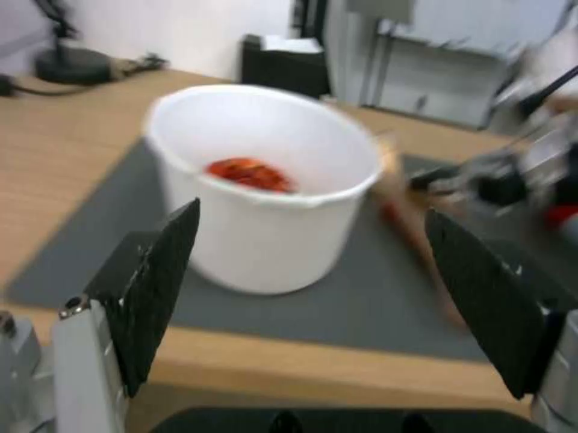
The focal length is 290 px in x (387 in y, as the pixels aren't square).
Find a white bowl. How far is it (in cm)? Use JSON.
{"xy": [264, 242], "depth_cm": 23.3}
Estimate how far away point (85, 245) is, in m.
0.275
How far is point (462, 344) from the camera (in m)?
0.268
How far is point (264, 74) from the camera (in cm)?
66.2
